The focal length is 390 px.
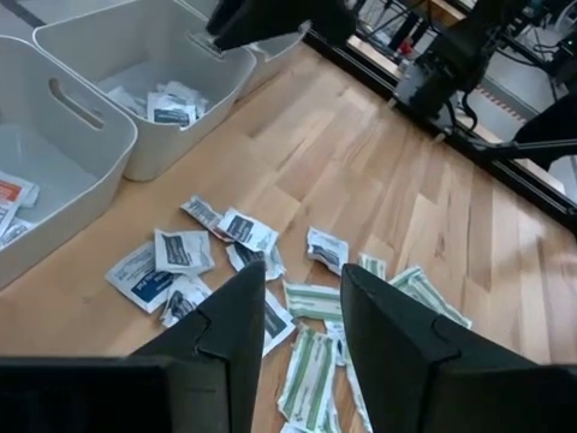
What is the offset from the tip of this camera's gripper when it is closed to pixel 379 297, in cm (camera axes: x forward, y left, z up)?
(-2.6, -1.4, 0.3)

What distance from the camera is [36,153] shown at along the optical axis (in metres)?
0.328

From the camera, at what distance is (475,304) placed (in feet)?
1.568

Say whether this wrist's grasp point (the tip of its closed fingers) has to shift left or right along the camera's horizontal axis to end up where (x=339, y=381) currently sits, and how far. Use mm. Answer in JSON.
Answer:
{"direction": "right", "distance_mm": 38}

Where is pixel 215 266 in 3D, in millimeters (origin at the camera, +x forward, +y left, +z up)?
(345, 65, -45)

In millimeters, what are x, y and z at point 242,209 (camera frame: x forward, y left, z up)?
(401, 48, 7)

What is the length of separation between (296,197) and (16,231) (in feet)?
0.902

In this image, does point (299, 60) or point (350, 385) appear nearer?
point (350, 385)

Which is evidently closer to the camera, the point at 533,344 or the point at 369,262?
the point at 369,262

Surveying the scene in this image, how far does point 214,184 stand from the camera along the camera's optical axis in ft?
1.328

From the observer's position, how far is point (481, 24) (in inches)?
23.64

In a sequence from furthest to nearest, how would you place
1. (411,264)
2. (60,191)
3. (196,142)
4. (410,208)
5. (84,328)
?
1. (410,208)
2. (411,264)
3. (196,142)
4. (60,191)
5. (84,328)

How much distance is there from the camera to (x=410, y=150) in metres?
0.647

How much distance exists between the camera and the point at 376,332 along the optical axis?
0.081 meters

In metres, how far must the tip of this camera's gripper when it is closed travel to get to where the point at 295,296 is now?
0.259

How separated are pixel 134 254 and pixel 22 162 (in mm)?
123

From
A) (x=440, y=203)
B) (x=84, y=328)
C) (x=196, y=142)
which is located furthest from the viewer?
(x=440, y=203)

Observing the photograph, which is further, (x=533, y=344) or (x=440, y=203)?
(x=440, y=203)

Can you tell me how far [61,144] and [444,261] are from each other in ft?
1.472

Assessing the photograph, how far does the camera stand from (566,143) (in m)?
0.656

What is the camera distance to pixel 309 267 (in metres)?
0.395

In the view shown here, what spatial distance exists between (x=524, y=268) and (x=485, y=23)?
371 mm

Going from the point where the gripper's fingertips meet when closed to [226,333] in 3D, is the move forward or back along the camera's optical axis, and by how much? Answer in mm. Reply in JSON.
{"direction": "back", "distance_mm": 44}

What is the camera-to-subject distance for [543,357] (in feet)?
1.553

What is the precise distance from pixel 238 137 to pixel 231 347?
42.7 centimetres

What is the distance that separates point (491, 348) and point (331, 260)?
345mm

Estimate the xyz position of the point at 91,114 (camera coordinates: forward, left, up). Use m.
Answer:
(0.304, 0.157, 0.081)
